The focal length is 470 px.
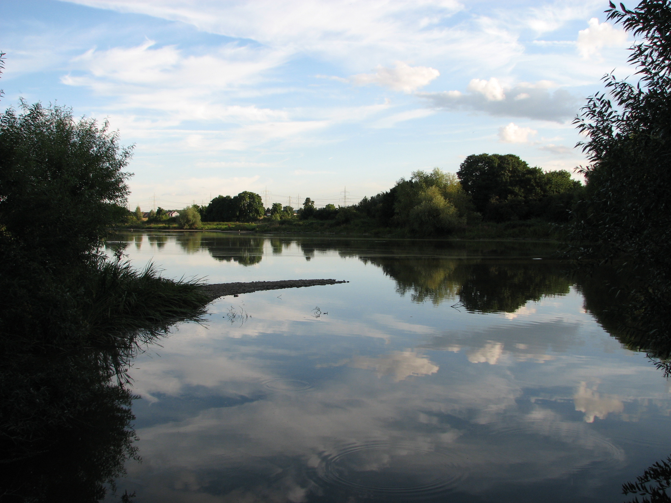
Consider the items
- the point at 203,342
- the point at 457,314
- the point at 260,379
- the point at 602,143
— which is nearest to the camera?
the point at 602,143

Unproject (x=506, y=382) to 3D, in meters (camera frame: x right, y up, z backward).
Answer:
(2.81, -2.15, -7.70)

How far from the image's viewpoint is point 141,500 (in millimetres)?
4391

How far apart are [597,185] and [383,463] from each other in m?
4.33

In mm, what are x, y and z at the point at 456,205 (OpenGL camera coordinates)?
(17431, 6700, -67812)

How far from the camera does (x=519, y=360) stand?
29.6 feet

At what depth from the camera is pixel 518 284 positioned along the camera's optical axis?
781 inches

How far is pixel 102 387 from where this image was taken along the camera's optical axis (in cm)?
723

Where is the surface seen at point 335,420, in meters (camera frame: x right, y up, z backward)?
(0.00, -2.21, -6.12)

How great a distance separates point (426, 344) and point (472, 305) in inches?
208

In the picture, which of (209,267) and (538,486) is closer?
(538,486)

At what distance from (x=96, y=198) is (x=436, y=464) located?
886 centimetres

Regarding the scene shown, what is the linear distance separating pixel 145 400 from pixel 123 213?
831cm

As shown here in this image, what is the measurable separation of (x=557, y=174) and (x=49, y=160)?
73890 millimetres

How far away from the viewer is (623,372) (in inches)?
330

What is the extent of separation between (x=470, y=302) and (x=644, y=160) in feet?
35.6

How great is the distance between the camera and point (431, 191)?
66.5 metres

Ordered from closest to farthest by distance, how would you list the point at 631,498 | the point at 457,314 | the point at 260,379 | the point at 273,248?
the point at 631,498
the point at 260,379
the point at 457,314
the point at 273,248

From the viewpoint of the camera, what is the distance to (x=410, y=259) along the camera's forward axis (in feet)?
105

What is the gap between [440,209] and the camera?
209ft

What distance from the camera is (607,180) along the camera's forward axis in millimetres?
5590

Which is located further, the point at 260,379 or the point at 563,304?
the point at 563,304

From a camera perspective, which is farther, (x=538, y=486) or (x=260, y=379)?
(x=260, y=379)
